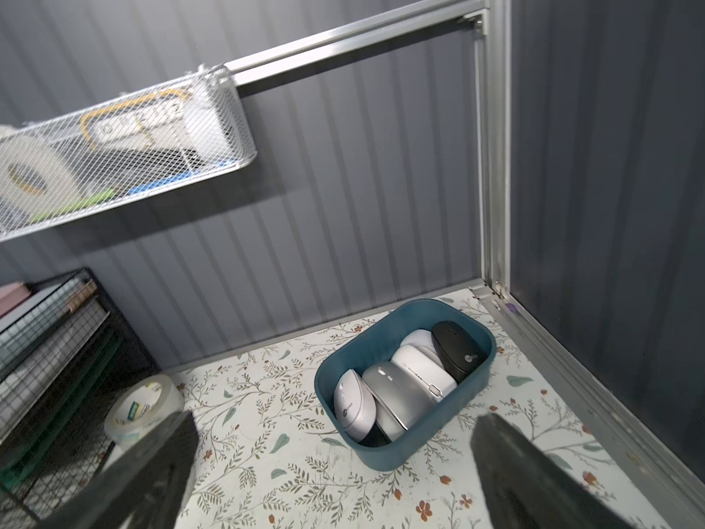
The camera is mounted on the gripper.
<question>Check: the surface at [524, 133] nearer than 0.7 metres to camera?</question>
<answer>yes</answer>
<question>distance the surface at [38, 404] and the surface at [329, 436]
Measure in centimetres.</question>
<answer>41.5 centimetres</answer>
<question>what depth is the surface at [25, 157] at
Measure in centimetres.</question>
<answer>34.5 centimetres</answer>
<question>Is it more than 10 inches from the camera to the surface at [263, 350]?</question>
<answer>yes</answer>
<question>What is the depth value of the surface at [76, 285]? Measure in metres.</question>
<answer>0.493 metres</answer>
